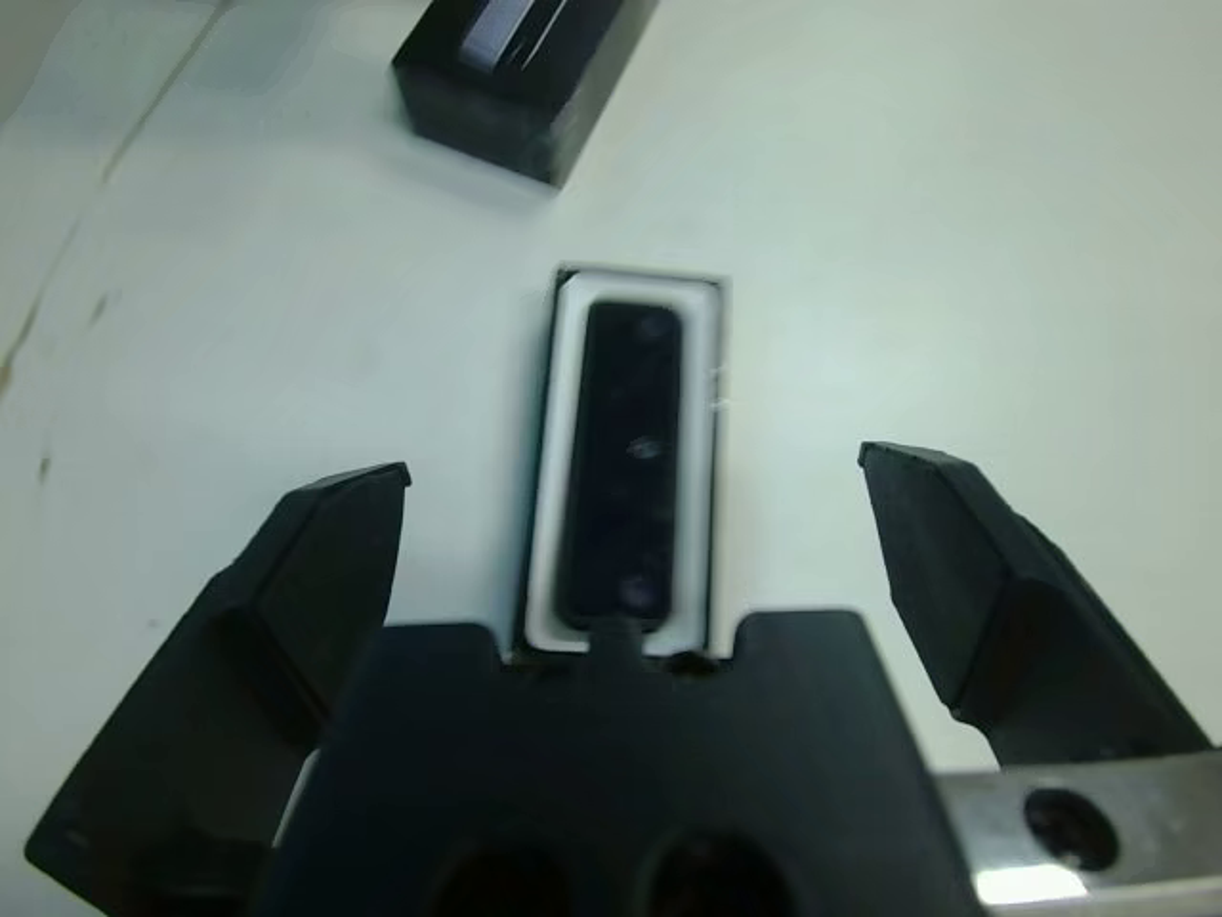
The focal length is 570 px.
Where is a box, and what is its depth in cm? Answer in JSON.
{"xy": [548, 497], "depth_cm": 14.1}
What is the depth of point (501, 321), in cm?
17.1
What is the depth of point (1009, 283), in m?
0.191
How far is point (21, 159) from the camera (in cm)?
16.6
